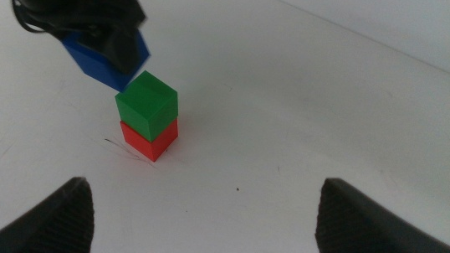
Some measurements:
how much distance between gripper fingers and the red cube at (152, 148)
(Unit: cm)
34.7
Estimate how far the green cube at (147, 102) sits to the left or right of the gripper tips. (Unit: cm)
left 5.1
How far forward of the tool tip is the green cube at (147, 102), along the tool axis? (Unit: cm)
28.5
